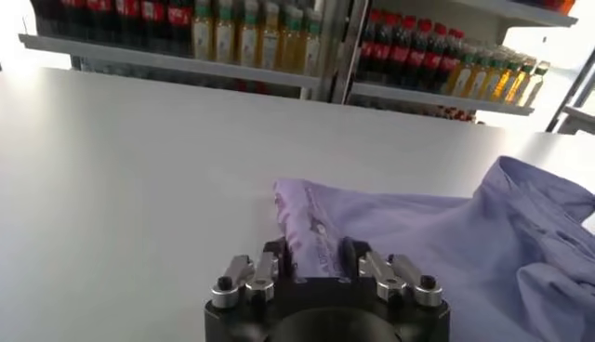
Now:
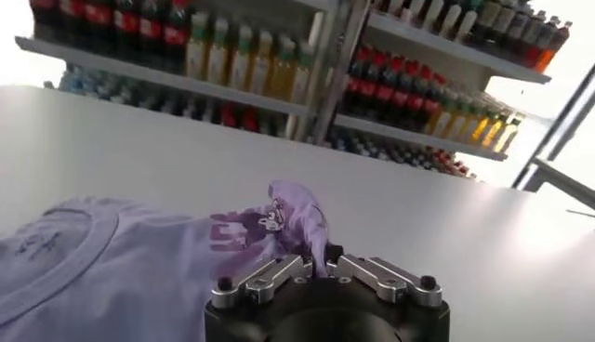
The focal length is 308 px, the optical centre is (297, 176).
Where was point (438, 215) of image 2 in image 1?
[486, 162]
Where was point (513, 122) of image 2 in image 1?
[537, 72]
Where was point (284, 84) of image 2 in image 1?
[294, 56]
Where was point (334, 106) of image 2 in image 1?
[349, 73]
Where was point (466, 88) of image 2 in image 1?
[483, 43]
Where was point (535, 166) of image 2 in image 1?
[565, 115]
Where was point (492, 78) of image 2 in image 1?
[509, 30]
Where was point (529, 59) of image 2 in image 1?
[551, 2]
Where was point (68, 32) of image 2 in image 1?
[70, 24]
